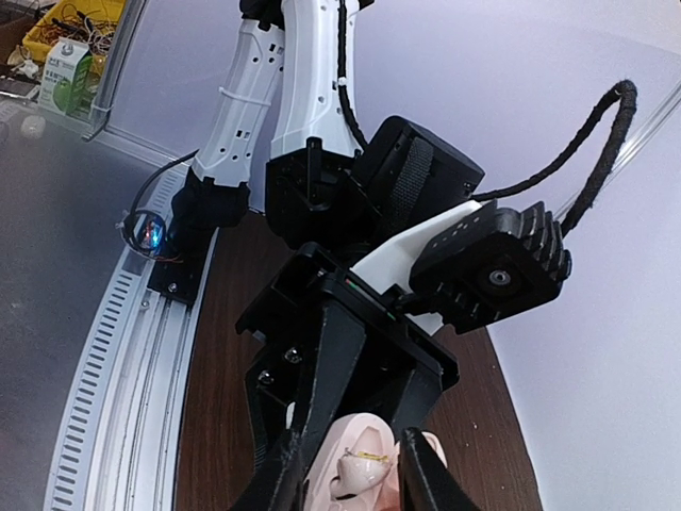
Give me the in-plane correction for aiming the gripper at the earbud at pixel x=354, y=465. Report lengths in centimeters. Right 0.1 centimeters, then down 0.6 centimeters.
